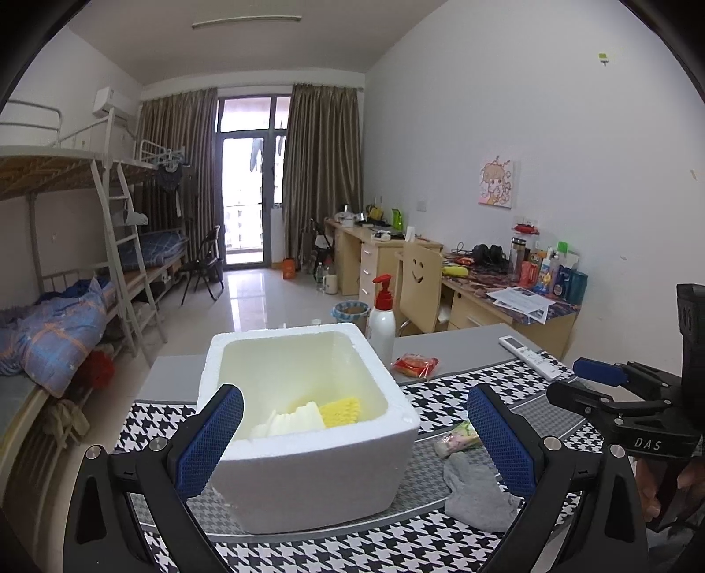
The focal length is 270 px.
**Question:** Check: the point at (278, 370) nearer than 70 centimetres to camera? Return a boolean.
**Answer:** true

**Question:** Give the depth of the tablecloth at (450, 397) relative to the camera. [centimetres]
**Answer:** Approximately 44.7 centimetres.

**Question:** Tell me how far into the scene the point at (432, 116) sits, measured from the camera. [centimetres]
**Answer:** The depth is 186.8 centimetres.

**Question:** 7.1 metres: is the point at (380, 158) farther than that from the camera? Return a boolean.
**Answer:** false

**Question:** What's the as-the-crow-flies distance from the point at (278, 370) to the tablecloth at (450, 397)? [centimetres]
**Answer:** Approximately 30.7 centimetres.

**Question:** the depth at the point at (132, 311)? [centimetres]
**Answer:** It's about 131.9 centimetres away.

